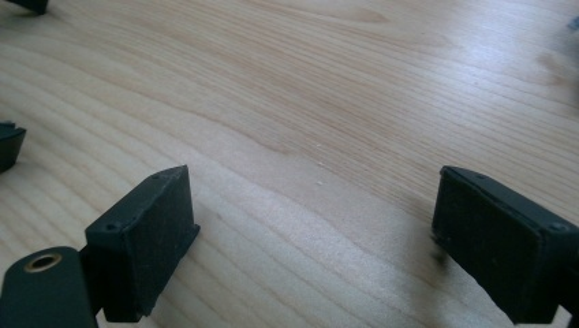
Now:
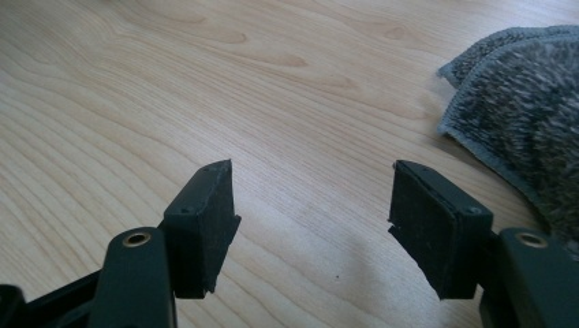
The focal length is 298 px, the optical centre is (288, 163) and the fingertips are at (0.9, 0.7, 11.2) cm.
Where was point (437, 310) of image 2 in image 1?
out of view
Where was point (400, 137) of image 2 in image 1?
[534, 106]
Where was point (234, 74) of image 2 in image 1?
[294, 31]
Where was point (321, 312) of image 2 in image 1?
out of view
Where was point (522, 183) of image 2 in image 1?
out of view
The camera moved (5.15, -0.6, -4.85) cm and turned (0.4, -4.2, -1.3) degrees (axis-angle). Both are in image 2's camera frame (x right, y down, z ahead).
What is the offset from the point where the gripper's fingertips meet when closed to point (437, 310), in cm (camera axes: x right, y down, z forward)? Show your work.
Match in image 1: out of view, so can't triangulate
Estimated depth: about 12.3 cm
Right of the camera = (x - centre x) * depth / focal length = (437 - 288) * 12.3 / 298 = 6.2 cm
Down from the camera = (y - centre y) * depth / focal length = (310 - 163) * 12.3 / 298 = 6.1 cm
From the fingertips = (right, down, depth) - fingertips = (6.2, 6.1, 12.3) - (0.9, 0.7, 11.2) = (5.3, 5.4, 1.1) cm
Between the fingers? no
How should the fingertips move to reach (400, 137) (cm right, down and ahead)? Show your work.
Match in image 1: (534, 106)
Lens distortion: small
With the camera's turn undone = (534, 106) rotated by (-0.4, 4.2, 1.3) degrees = (574, 111)
Parallax in x = 574 - 400 = 174 px
Pixels from centre = 574 - 288 = 286 px
Depth = (focal length * move right - pixels from centre * move ahead) / parallax = (298 * 5.15 - 286 * (-4.85)) / 174 = (1534.7 - (-1387.1)) / 174 = 2921.8 / 174 = 16.8 cm
Right of the camera = (x - centre x) * depth / focal length = (400 - 288) * 16.8 / 298 = 6.3 cm
Down from the camera = (y - centre y) * depth / focal length = (137 - 163) * 16.8 / 298 = -1.5 cm
From the fingertips = (right, down, depth) - fingertips = (6.3, -1.5, 16.8) - (0.9, 0.7, 11.2) = (5.4, -2.2, 5.6) cm
Between the fingers? no
